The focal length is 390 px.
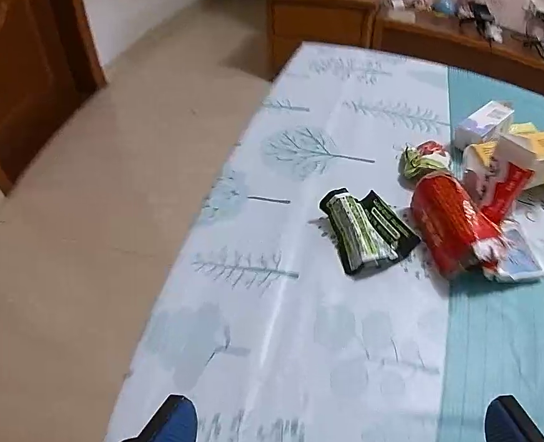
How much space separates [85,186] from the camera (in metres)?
1.440

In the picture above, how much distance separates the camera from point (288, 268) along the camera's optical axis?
32.9cm

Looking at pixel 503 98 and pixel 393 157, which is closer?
pixel 393 157

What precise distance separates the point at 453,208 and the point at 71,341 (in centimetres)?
109.3

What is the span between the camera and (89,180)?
1465mm

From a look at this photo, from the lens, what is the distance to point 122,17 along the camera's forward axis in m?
2.059

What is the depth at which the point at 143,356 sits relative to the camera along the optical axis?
286mm

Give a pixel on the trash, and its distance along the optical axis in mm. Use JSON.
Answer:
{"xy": [488, 203], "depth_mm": 330}

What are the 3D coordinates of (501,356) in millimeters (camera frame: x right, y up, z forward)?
(185, -106, 258)

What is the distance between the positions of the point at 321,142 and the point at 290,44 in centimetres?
140.2

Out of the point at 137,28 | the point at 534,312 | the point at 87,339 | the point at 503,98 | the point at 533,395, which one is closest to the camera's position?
the point at 533,395

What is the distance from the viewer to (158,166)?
1456 mm

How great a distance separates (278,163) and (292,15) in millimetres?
1394

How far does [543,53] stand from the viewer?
1.368m

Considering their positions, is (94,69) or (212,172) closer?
(212,172)

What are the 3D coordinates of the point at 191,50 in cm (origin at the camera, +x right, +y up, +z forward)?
(-52.1, 105.9, 218.2)

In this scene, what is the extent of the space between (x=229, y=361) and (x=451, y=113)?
0.432m

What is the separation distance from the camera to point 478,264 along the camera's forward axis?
28.5 centimetres
